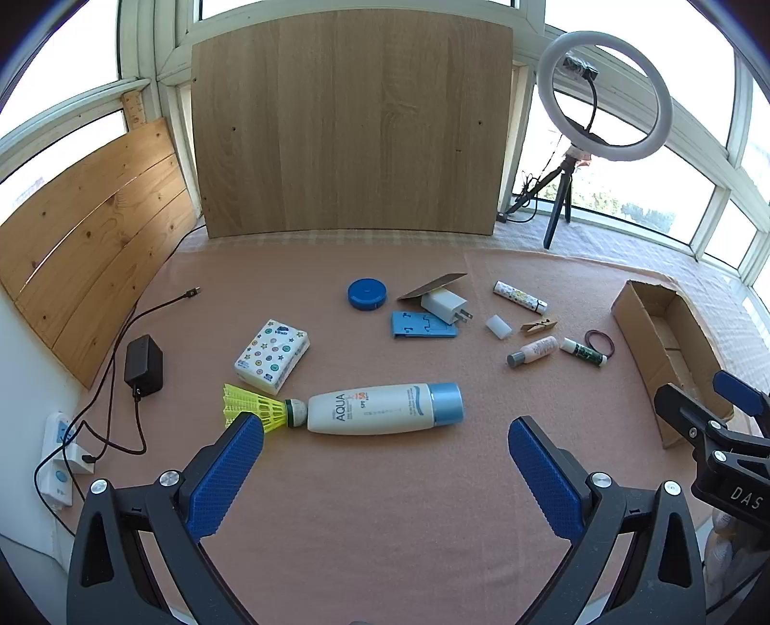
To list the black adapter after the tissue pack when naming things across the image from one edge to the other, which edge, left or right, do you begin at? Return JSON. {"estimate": "right"}
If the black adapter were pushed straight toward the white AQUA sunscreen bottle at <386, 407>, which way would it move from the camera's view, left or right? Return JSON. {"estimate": "right"}
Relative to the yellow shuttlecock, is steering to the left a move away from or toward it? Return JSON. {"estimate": "toward"}
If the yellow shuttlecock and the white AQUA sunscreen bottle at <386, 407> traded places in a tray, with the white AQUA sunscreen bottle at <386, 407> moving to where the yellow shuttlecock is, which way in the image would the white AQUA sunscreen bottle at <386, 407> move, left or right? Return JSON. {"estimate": "left"}
